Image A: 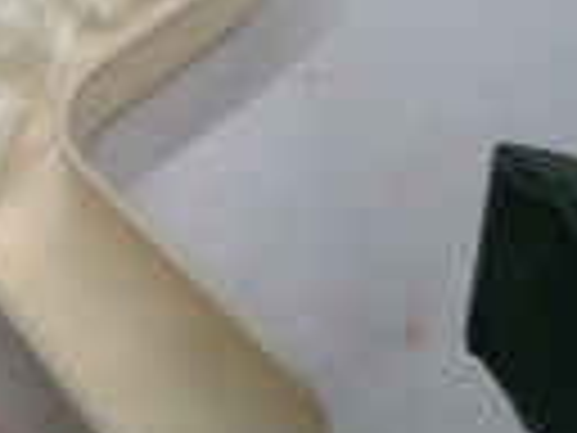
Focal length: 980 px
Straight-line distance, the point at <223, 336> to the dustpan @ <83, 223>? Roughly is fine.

Approximately 3 centimetres

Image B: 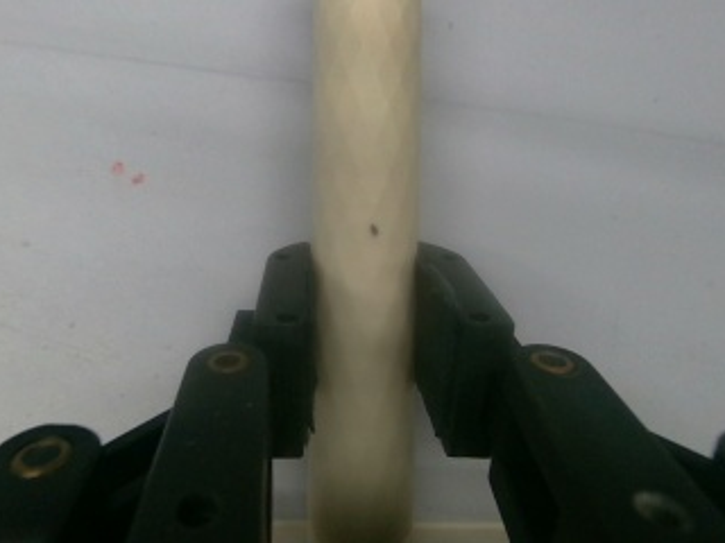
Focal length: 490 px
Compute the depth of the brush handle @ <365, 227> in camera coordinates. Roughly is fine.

Approximately 9 centimetres

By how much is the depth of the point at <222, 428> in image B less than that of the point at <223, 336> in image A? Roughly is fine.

10 centimetres

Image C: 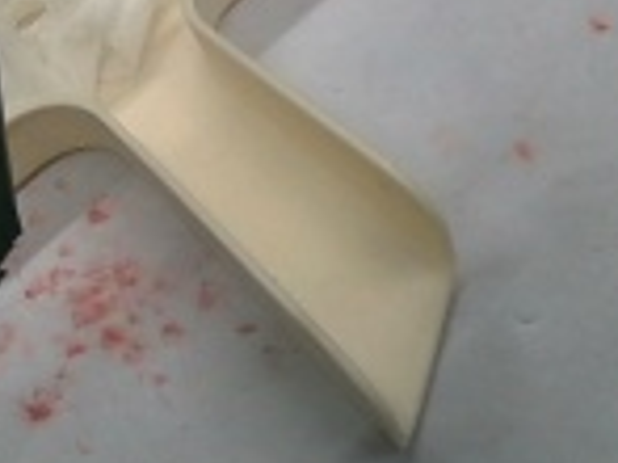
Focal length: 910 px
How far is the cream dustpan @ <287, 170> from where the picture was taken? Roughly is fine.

Approximately 16 centimetres

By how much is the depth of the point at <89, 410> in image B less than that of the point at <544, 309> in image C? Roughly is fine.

4 centimetres

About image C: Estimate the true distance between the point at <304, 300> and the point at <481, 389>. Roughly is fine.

Approximately 3 centimetres

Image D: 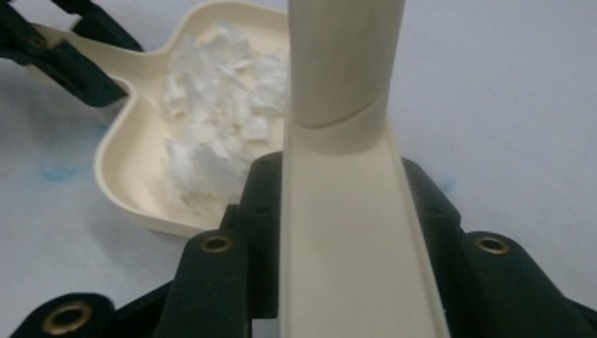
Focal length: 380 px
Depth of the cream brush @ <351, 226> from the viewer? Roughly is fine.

Approximately 8 centimetres

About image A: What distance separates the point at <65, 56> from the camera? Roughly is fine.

Approximately 18 centimetres

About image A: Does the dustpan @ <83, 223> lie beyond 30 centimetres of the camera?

Nope

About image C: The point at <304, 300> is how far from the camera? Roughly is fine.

Approximately 15 centimetres

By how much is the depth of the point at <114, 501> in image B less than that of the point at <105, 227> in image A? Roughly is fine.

10 centimetres

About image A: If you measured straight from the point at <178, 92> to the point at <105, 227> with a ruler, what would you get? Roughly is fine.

Approximately 3 centimetres

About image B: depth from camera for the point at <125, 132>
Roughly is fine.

Approximately 12 centimetres

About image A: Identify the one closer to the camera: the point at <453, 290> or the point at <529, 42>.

The point at <453, 290>

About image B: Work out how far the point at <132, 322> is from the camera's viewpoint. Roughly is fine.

Approximately 11 centimetres

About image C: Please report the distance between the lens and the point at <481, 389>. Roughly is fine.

Approximately 14 centimetres

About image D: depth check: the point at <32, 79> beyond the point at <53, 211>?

Yep

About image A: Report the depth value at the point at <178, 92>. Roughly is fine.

Approximately 18 centimetres

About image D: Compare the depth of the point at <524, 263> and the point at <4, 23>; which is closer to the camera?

The point at <524, 263>

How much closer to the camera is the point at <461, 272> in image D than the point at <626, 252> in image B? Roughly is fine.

6 centimetres

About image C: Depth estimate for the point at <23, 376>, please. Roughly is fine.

Approximately 16 centimetres

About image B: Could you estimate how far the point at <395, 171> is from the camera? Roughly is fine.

Approximately 9 centimetres

